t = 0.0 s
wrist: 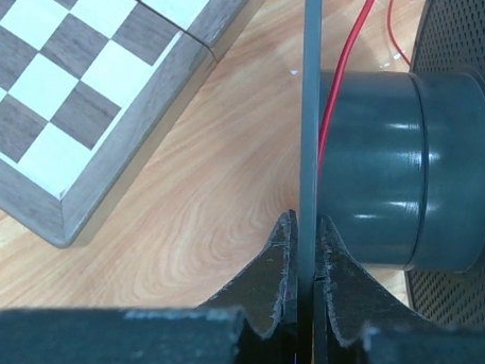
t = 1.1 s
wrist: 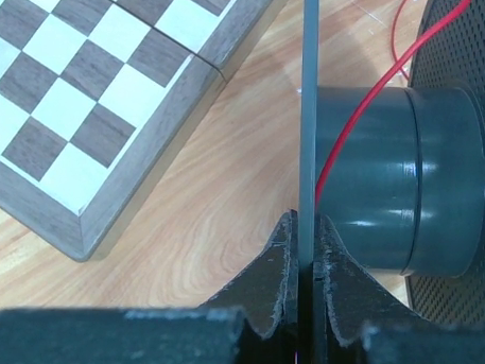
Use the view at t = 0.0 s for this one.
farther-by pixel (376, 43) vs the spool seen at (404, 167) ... 13.9 cm
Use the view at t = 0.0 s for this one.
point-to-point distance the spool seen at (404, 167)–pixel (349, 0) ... 18.5 cm
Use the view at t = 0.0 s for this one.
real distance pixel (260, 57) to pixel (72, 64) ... 11.2 cm
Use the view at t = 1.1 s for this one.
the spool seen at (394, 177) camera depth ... 17.3 cm
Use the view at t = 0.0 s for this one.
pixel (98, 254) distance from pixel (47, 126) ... 8.1 cm
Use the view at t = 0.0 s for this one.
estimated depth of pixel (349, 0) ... 29.4 cm
